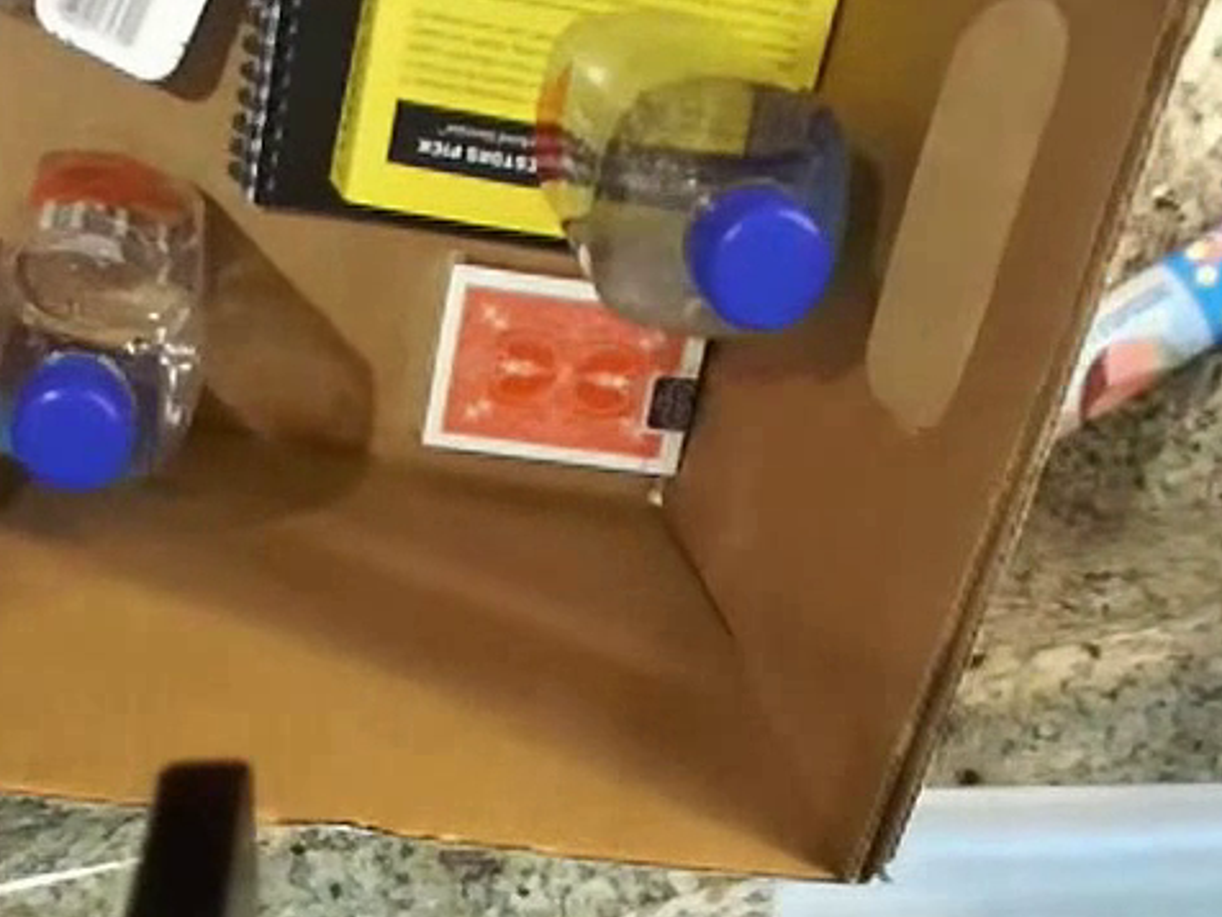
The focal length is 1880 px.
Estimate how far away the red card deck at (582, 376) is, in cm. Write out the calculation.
Actual size ~ 9.1 cm
Edges: (435, 352), (691, 394)
Apparent size = sqrt((691 - 435)**2 + (394 - 352)**2) = 259 px
Distance = focal length * actual size / apparent size = 1880 * 9.1 / 259 = 66.1 cm
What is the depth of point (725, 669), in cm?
57.0
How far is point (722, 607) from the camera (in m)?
0.601
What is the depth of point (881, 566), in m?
0.480
